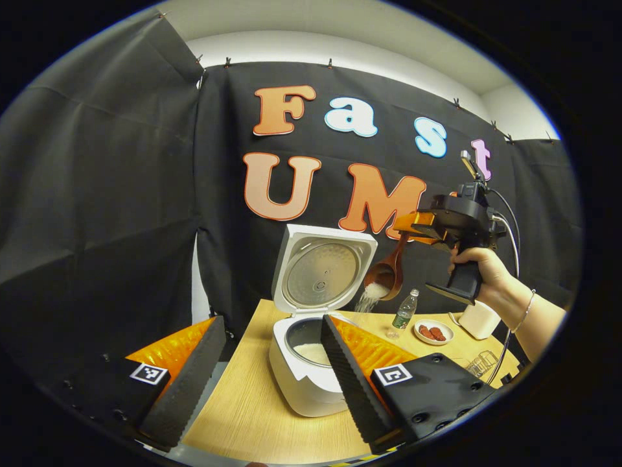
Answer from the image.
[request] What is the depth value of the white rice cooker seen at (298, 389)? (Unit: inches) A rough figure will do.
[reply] 10 in, roughly.
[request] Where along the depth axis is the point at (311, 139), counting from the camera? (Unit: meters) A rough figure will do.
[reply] Around 0.77 m.
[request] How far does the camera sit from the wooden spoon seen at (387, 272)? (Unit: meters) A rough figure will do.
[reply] Around 0.37 m.
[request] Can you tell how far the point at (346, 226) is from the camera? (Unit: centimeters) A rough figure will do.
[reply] Estimated at 83 cm.
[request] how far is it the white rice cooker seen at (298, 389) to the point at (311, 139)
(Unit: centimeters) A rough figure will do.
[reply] Roughly 90 cm.
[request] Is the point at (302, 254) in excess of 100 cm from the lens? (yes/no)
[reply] no
